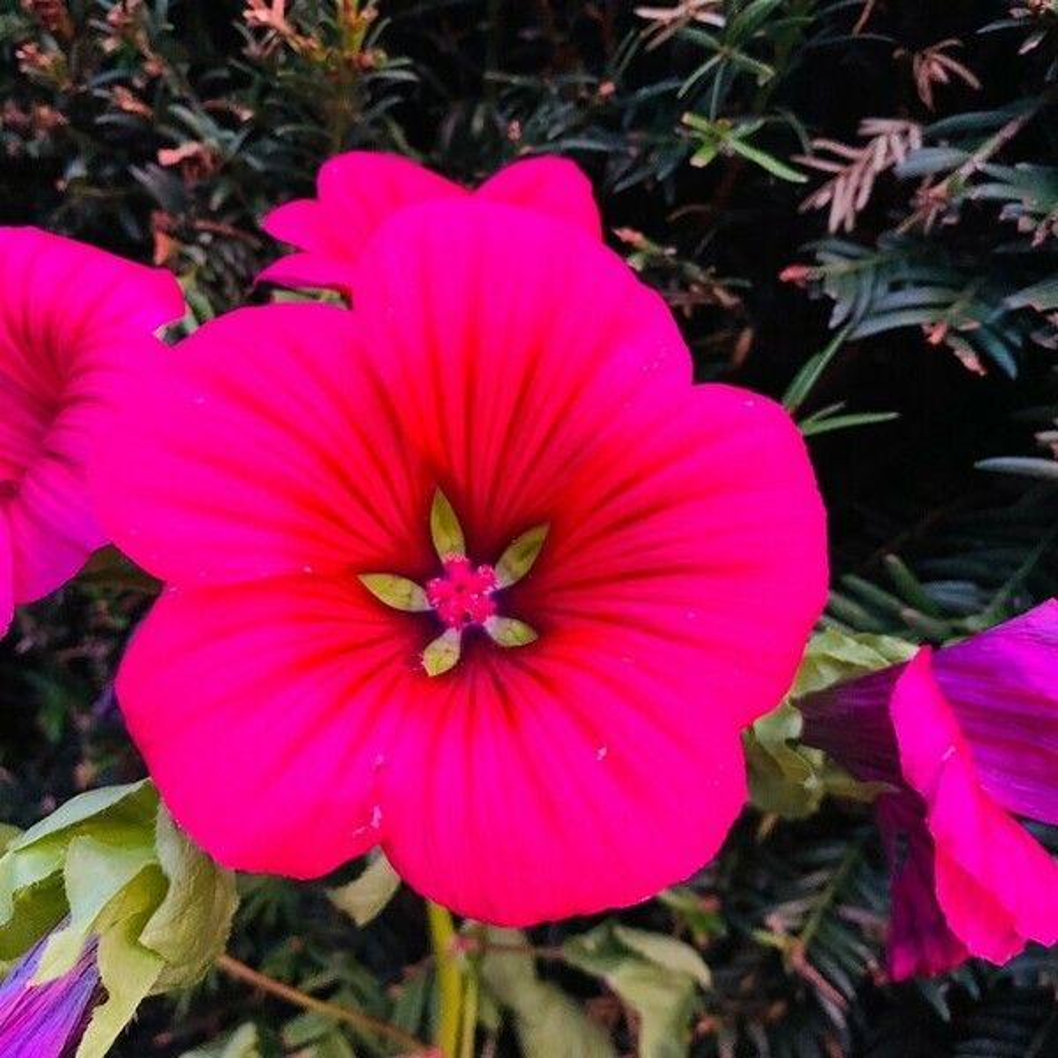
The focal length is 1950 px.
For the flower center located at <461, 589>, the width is 1.6 centimeters.
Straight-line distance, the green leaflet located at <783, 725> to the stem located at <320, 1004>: 7.2 centimeters.
